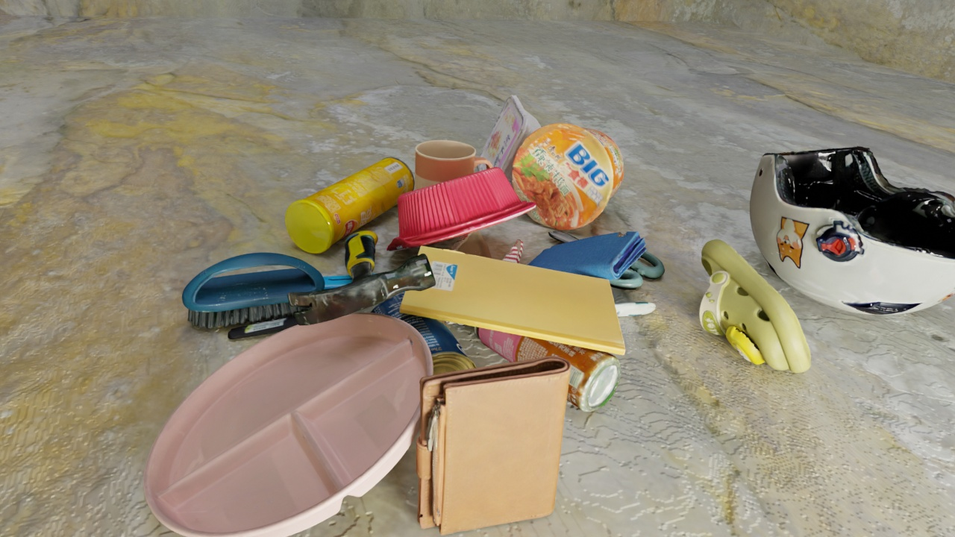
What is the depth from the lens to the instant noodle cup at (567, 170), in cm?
100.1
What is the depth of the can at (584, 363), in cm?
66.1
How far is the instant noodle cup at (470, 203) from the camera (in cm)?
85.0
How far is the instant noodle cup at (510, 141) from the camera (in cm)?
111.2
